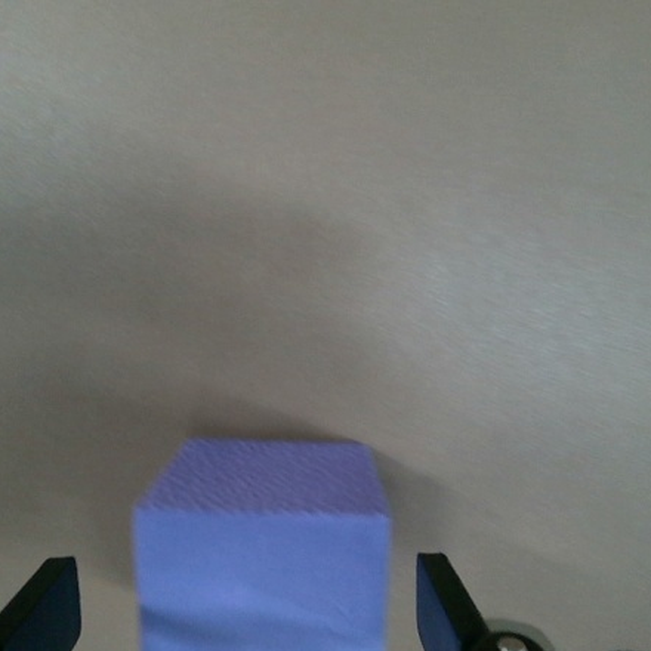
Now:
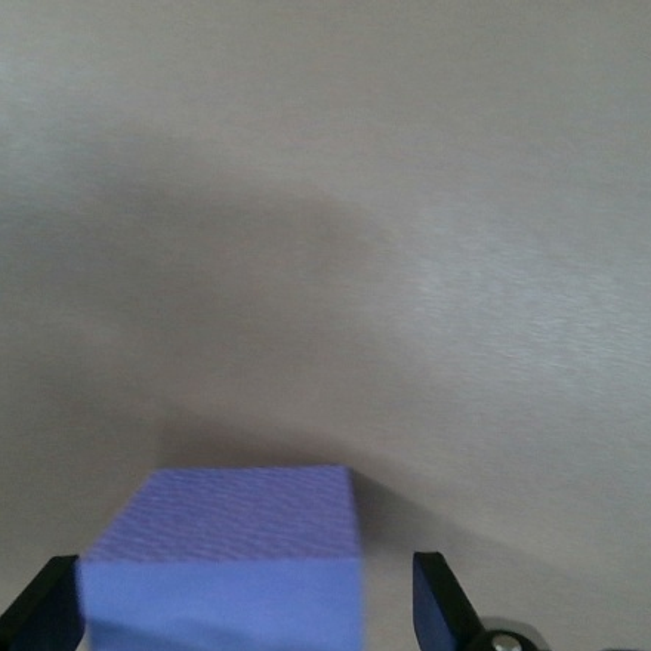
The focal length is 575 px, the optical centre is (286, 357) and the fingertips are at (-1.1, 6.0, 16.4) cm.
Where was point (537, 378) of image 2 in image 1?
[536, 361]
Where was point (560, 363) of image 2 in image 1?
[556, 348]
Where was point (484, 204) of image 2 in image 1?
[487, 200]
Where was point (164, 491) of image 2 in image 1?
[201, 457]
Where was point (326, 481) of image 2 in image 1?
[350, 456]
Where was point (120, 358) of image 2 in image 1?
[139, 347]
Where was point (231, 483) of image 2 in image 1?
[262, 453]
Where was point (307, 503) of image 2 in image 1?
[336, 473]
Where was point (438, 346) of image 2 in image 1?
[444, 330]
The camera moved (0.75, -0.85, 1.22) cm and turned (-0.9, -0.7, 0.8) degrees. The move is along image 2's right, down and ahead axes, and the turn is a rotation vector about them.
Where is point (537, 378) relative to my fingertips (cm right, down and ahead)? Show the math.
In image 1: (536, 361)
Lens distortion: small
Without the rotation = (536, 361) rotated by (0.9, 0.7, -0.8) degrees = (544, 348)
Parallax in y = 348 - 378 = -30 px
Pixels from centre = 348 - 357 = -9 px
Depth = (focal length * move down - pixels from centre * move ahead) / parallax = (575 * (-0.85) - (-9) * 1.22) / (-30) = (-488.75 - (-10.98)) / (-30) = -477.77 / (-30) = 15.9 cm
Right of the camera = (x - centre x) * depth / focal length = (537 - 286) * 15.9 / 575 = 6.9 cm
Down from the camera = (y - centre y) * depth / focal length = (378 - 357) * 15.9 / 575 = 0.6 cm
From the fingertips = (right, down, depth) - fingertips = (6.9, 0.6, 15.9) - (-1.1, 6.0, 16.4) = (8.0, -5.4, -0.5) cm
Would closing now pinch that exact spot? no
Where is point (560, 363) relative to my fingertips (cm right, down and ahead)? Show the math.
In image 1: (556, 348)
Lens distortion: small
Without the rotation = (556, 348) rotated by (0.9, 0.7, -0.8) degrees = (565, 335)
Parallax in y = 335 - 363 = -28 px
Pixels from centre = 335 - 357 = -22 px
Depth = (focal length * move down - pixels from centre * move ahead) / parallax = (575 * (-0.85) - (-22) * 1.22) / (-28) = (-488.75 - (-26.84)) / (-28) = -461.91 / (-28) = 16.5 cm
Right of the camera = (x - centre x) * depth / focal length = (560 - 286) * 16.5 / 575 = 7.9 cm
Down from the camera = (y - centre y) * depth / focal length = (363 - 357) * 16.5 / 575 = 0.2 cm
From the fingertips = (right, down, depth) - fingertips = (7.9, 0.2, 16.5) - (-1.1, 6.0, 16.4) = (9.0, -5.8, 0.1) cm
Would closing now pinch that exact spot? no
